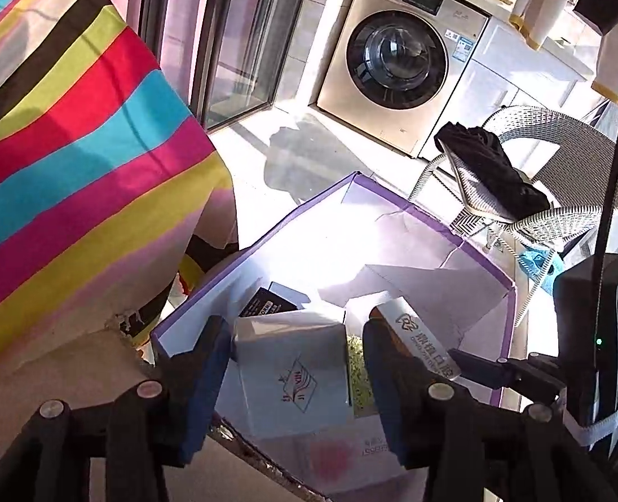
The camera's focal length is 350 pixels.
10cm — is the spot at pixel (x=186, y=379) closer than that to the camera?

yes

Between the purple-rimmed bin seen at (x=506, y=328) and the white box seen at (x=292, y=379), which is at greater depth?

purple-rimmed bin

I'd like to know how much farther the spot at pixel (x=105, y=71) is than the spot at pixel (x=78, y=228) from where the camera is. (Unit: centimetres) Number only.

7.1

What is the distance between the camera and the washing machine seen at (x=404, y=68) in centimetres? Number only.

138.6

